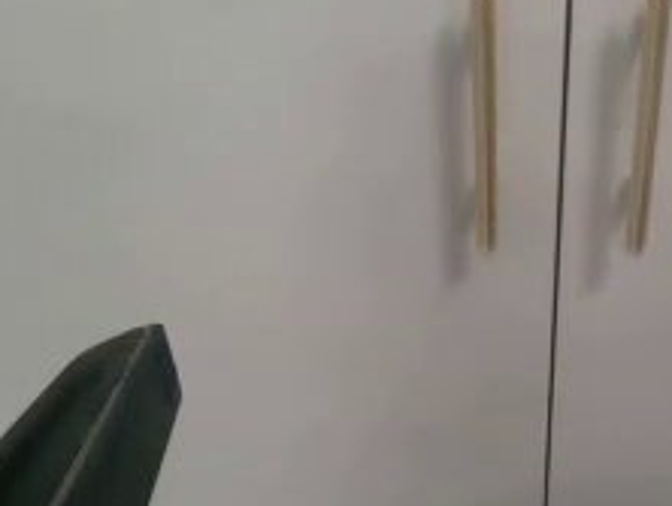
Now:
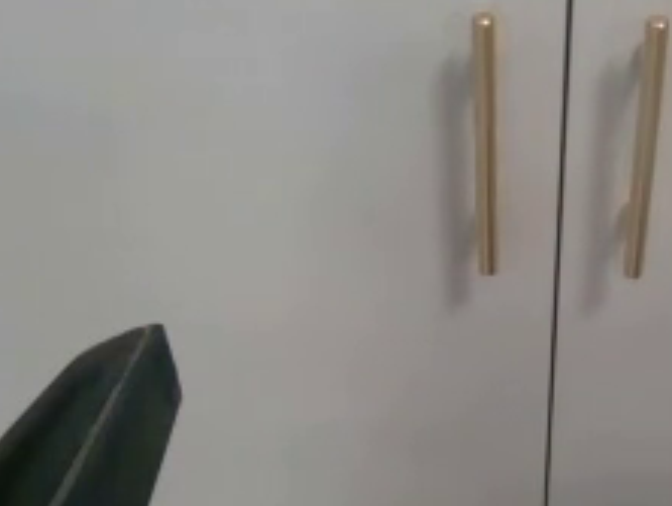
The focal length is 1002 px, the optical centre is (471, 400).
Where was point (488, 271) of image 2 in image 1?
[487, 247]
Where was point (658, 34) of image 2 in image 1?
[661, 1]
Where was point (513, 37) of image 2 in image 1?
[512, 5]
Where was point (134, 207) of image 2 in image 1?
[128, 184]
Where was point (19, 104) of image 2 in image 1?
[10, 76]
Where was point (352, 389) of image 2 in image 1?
[350, 372]
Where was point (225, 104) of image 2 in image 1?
[220, 76]
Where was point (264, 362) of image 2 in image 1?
[260, 344]
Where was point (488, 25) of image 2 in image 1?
out of view
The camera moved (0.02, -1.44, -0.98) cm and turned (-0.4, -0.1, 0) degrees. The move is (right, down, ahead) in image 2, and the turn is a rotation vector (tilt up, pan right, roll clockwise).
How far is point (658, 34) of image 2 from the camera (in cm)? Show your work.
In image 1: (661, 1)
Lens distortion: small
With the camera's turn undone = (661, 1) rotated by (0.4, 0.1, 0) degrees = (663, -7)
Disparity in y = -7 − 34 = -41 px
Pixels from centre = -7 − 400 = -407 px
Depth = (focal length × move down − pixels from centre × move ahead) / disparity = (1002 × (-1.44) − (-407) × (-0.98)) / (-41) = (-1442.88 − 398.86) / (-41) = -1841.74 / (-41) = 44.9 cm
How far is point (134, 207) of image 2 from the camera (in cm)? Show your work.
In image 1: (128, 184)
Lens distortion: small
With the camera's turn undone = (128, 184) rotated by (0.4, 0.1, 0) degrees = (129, 177)
Disparity in y = 177 − 207 = -30 px
Pixels from centre = 177 − 400 = -223 px
Depth = (focal length × move down − pixels from centre × move ahead) / disparity = (1002 × (-1.44) − (-223) × (-0.98)) / (-30) = (-1442.88 − 218.54) / (-30) = -1661.42 / (-30) = 55.4 cm
